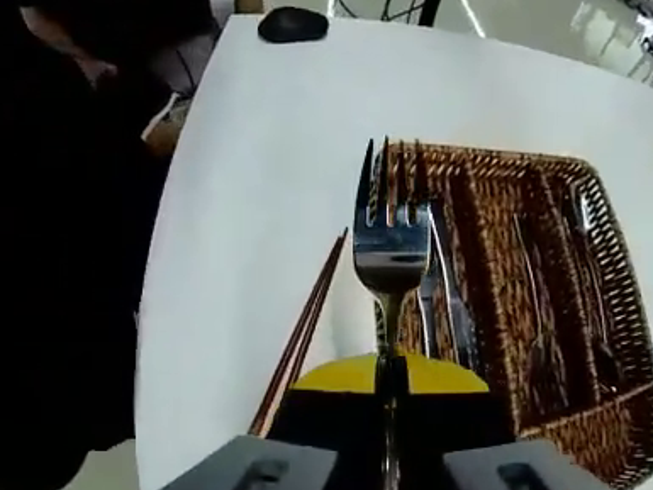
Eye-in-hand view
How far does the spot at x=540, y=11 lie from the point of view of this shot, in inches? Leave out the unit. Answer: 87.3
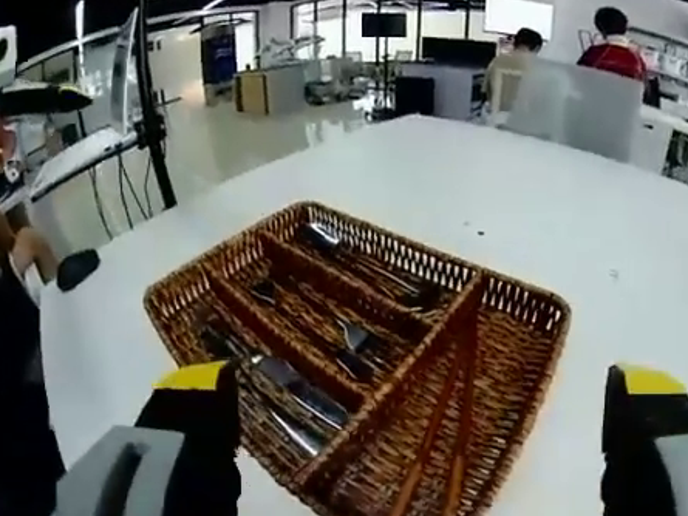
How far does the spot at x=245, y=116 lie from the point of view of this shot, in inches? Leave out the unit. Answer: 190.6
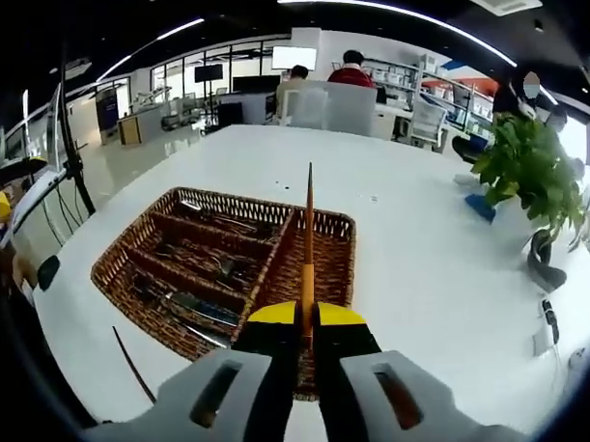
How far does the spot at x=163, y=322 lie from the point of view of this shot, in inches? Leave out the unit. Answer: 7.7
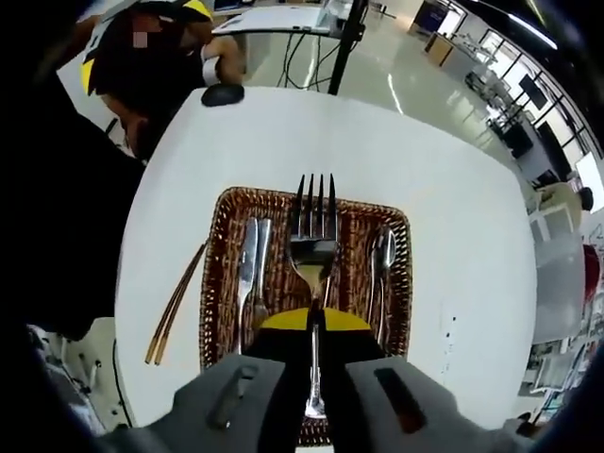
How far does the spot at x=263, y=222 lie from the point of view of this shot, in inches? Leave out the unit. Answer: 10.6
